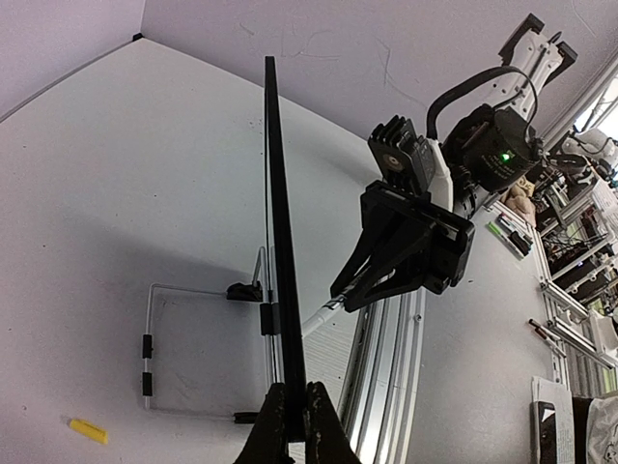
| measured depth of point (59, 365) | 27.1 centimetres |
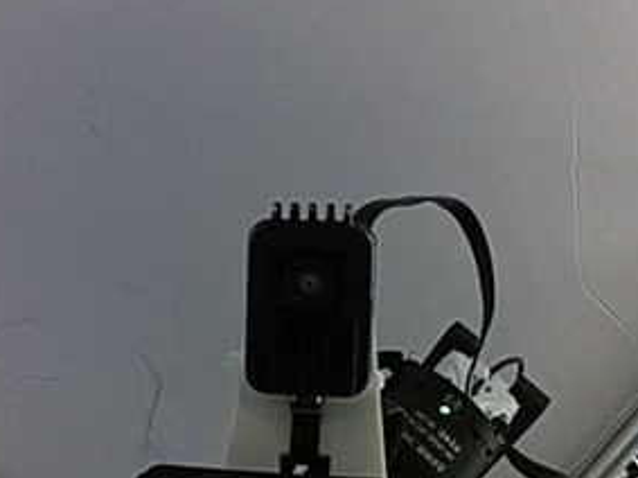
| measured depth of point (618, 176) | 73.7 centimetres |
